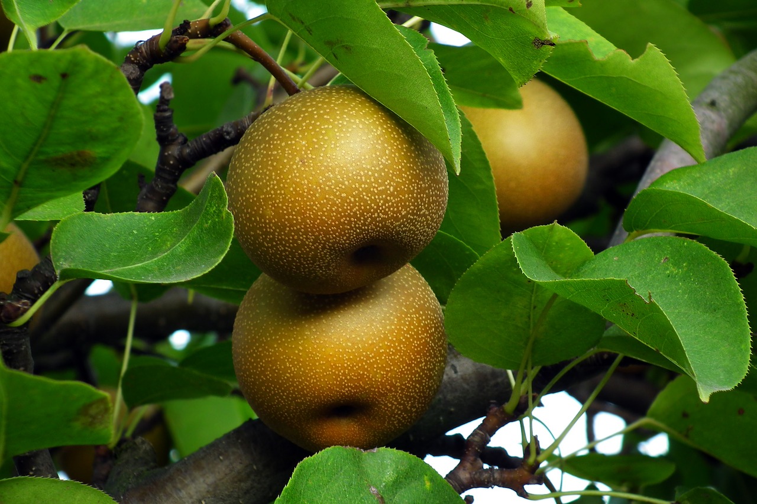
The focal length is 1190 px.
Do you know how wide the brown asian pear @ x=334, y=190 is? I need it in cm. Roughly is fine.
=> 7 centimeters
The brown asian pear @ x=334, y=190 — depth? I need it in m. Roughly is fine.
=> 0.40 meters
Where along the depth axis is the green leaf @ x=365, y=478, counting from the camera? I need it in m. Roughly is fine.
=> 0.40 meters
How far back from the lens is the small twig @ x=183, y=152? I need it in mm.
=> 479 millimeters
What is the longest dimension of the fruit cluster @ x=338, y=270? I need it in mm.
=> 126 millimeters
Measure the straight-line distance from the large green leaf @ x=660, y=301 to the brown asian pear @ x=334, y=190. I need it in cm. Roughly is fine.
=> 12 centimeters
